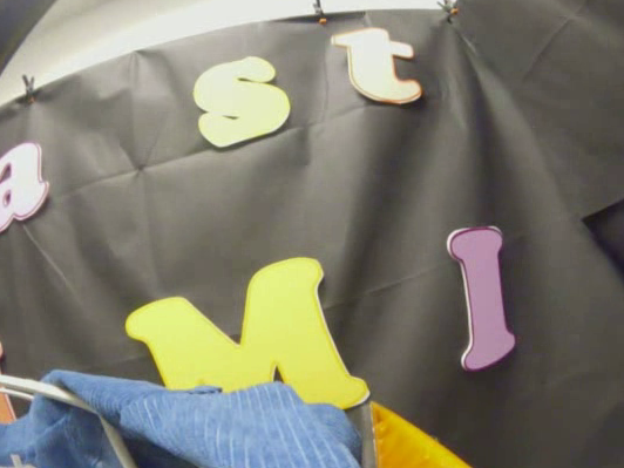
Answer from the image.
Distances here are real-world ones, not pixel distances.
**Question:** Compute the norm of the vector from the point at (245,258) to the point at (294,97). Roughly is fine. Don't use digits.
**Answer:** seventeen inches

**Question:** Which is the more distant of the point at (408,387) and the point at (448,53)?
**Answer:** the point at (448,53)

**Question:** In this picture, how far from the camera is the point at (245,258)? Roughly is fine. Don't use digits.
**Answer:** twenty-six inches

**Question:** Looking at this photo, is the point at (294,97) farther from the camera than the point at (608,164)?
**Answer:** yep

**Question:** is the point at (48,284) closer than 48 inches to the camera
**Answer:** yep

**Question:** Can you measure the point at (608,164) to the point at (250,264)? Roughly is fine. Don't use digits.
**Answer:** twenty-eight inches

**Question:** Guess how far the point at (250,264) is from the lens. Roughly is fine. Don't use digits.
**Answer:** twenty-six inches

